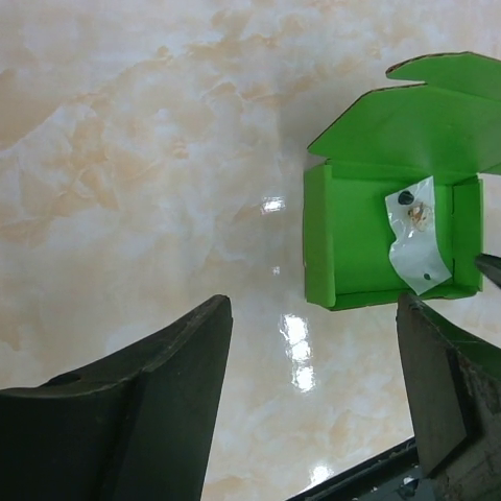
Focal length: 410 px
Sideways, where's the box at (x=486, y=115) compared to the fingertips? Use a full sentence.
For the fingers to line up with the box, the hand should shift 8.2 centimeters right.
Is the box beyond where the jaws end up after a 20 centimeters advance along their pointing direction?
no
